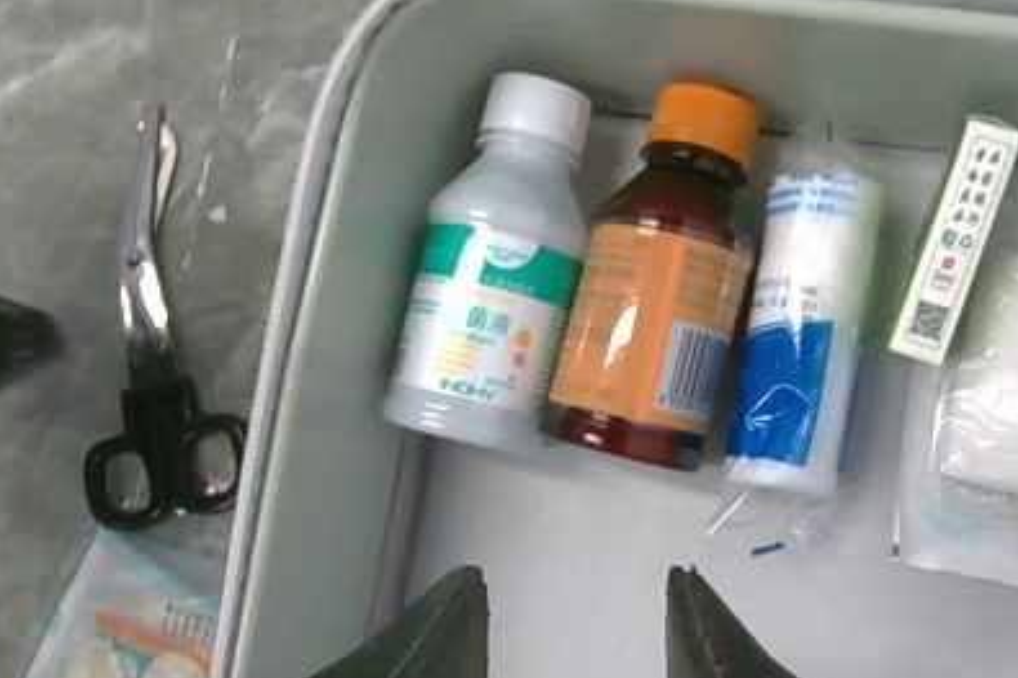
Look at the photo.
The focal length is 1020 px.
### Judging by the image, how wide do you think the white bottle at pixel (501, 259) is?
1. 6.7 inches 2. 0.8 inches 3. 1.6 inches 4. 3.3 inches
3.

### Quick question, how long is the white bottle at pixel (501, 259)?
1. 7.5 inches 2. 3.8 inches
2.

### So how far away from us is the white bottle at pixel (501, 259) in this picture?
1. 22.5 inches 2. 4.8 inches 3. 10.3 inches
3.

